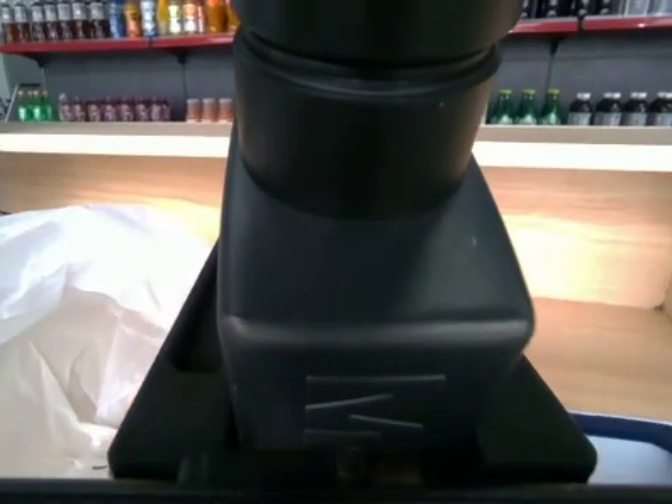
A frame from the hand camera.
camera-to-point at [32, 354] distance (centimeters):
26
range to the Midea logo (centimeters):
not visible
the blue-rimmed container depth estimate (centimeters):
22
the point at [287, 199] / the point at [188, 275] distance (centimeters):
21
